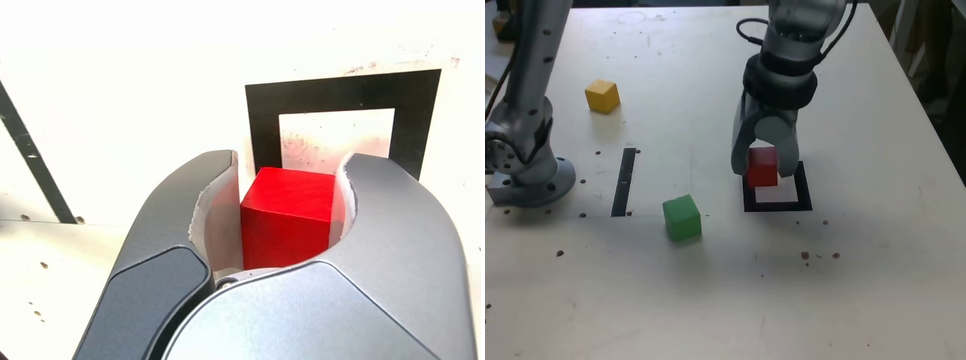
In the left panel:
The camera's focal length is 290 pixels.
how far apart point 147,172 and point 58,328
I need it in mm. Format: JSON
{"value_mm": 323}

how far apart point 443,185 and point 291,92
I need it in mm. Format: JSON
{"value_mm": 105}

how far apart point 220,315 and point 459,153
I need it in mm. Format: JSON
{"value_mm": 167}

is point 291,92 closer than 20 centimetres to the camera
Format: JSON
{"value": true}

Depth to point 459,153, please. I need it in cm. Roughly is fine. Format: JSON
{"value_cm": 16}

